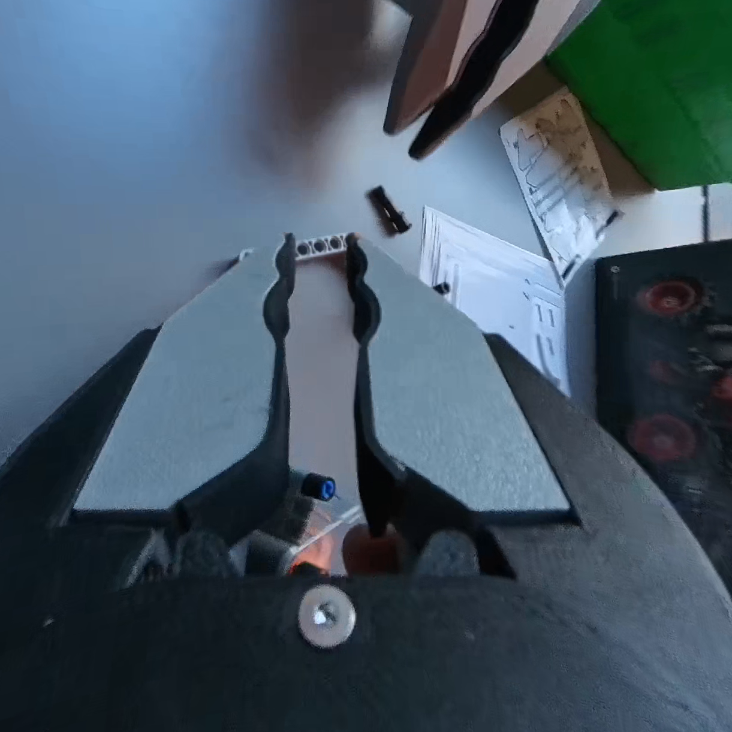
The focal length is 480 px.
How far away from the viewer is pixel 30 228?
12.4cm

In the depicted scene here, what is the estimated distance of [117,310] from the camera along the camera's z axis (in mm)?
142

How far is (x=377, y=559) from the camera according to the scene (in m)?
0.153

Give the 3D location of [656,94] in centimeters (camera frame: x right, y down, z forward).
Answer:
(19.6, -18.7, 31.9)

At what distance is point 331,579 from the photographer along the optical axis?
58mm

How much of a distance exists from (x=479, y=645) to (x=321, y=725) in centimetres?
1.7

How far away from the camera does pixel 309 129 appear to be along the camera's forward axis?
0.611 feet

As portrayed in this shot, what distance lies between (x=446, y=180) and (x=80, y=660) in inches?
9.59

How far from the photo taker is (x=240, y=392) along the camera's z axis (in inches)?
3.22

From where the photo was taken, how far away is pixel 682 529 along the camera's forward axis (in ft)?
0.232

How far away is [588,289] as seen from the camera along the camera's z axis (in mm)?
346

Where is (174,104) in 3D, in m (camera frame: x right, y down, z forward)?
(-0.067, -0.091, 0.148)

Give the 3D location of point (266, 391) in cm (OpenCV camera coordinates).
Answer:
(-1.7, 0.3, 8.2)

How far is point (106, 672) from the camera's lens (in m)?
0.049
